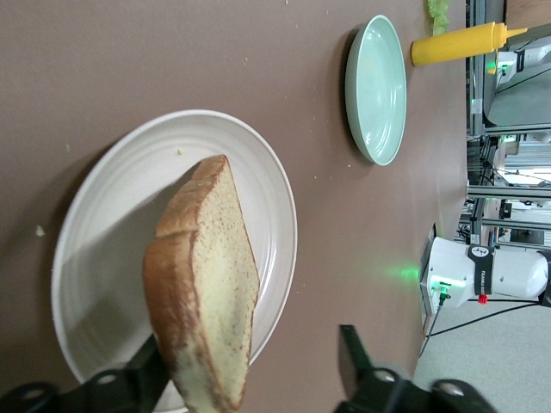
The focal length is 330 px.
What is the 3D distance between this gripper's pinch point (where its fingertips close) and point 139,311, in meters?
0.088

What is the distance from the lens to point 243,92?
0.925 feet

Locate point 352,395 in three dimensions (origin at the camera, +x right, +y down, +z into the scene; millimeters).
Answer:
(24, 60, 107)

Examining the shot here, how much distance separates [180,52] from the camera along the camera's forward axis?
0.230m

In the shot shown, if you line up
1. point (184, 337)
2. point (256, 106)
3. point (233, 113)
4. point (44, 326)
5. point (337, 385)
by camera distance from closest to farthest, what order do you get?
point (184, 337)
point (44, 326)
point (233, 113)
point (256, 106)
point (337, 385)

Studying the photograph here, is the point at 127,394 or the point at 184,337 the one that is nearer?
the point at 127,394

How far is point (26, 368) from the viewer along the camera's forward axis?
16.8 cm

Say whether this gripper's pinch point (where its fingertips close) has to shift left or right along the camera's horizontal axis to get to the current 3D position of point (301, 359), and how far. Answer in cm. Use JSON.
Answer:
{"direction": "right", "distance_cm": 3.8}

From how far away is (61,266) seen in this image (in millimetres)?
164

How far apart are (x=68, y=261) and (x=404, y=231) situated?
647 millimetres

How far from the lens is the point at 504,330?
94.8 centimetres

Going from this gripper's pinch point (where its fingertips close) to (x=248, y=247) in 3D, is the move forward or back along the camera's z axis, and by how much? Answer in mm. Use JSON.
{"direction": "forward", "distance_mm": 78}

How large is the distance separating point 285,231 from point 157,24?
19.2cm

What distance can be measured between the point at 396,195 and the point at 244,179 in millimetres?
440

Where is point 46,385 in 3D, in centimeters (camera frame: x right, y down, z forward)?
(-7.3, 5.5, 10.5)

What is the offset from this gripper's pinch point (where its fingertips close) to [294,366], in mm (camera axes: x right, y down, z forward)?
(29, 116, 213)

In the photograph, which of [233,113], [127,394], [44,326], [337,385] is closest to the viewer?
[127,394]

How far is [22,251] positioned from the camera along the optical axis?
164 millimetres

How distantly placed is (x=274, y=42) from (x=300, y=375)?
14.14 inches

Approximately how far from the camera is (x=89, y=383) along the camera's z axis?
0.350 feet

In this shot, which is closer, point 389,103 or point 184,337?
point 184,337

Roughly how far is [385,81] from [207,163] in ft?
1.258

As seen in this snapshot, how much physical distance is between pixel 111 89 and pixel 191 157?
0.066 metres

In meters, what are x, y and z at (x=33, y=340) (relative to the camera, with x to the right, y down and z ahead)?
(-0.125, 0.067, 0.169)

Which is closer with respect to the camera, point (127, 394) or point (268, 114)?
point (127, 394)

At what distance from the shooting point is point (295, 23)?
1.103 ft

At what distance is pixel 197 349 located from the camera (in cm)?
12.9
